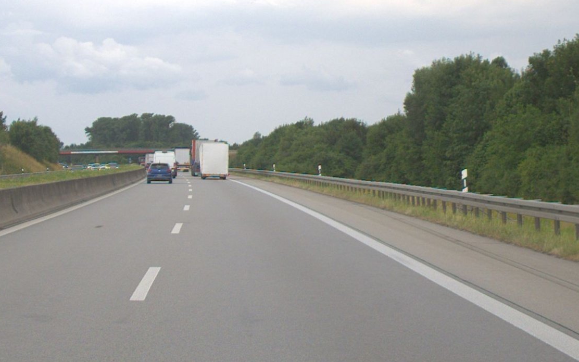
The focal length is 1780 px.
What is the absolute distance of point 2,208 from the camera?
38845 millimetres

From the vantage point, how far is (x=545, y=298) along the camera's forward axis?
19.7 metres

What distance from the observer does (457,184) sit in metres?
49.5

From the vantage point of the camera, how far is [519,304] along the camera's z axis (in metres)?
18.6

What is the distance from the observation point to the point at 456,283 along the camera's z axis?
71.8 ft

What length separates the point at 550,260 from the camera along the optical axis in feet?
87.1

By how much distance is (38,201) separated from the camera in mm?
46084

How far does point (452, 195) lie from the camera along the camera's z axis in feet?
159
